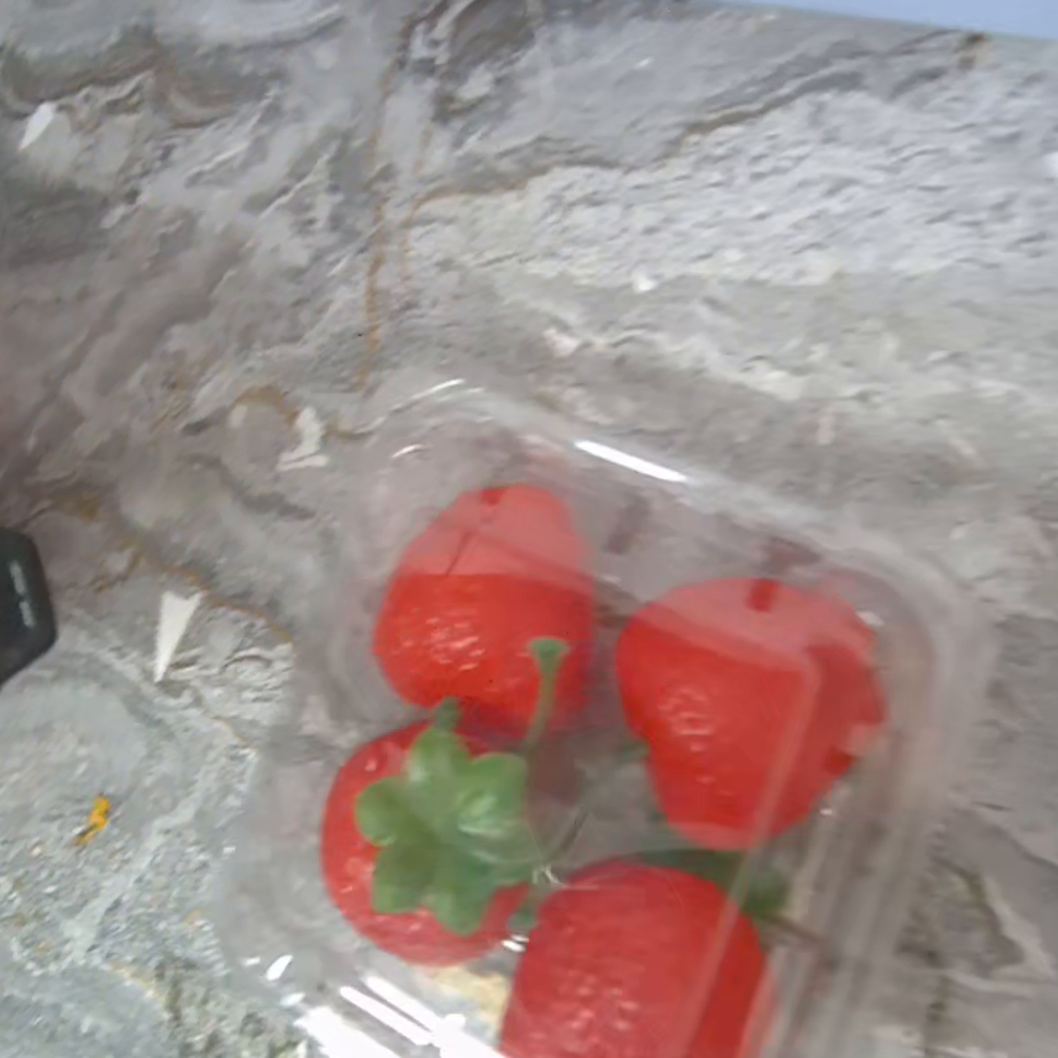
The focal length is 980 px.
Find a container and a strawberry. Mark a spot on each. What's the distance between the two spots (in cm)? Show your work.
Container: pixel (782, 665), depth ≈ 14.7 cm
Strawberry: pixel (645, 963), depth ≈ 14.2 cm
Offset across the image ≈ 4.5 cm
Depth offset = 14.7 - 14.2 = 0.5 cm
Total distance = sqrt(offset across the image^2 + depth offset^2) = sqrt(4.5^2 + 0.5^2) = 4.5 cm
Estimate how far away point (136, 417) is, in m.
0.234
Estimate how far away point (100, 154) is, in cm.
24.8
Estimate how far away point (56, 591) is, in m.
0.235
